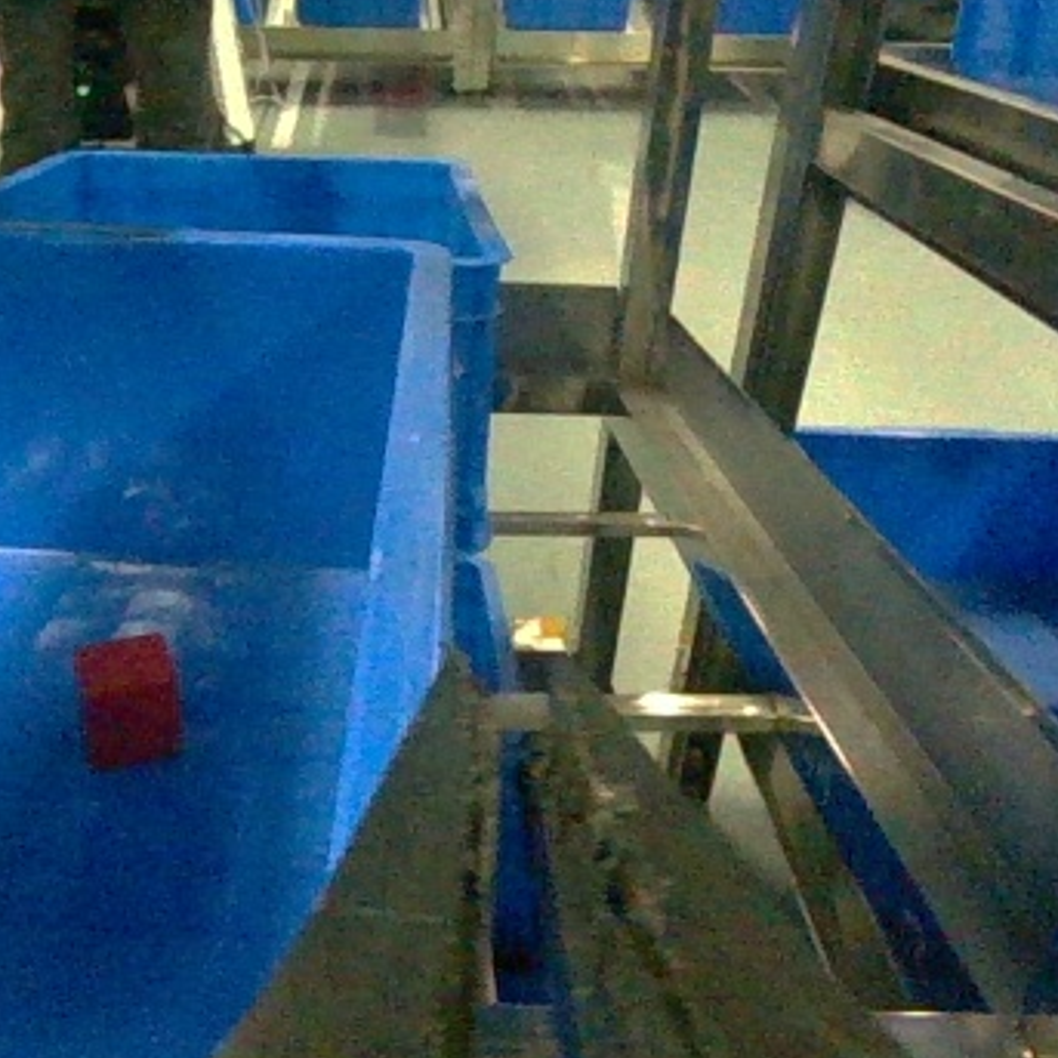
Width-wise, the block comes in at 0.037 m.
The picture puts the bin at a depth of 0.310 m.
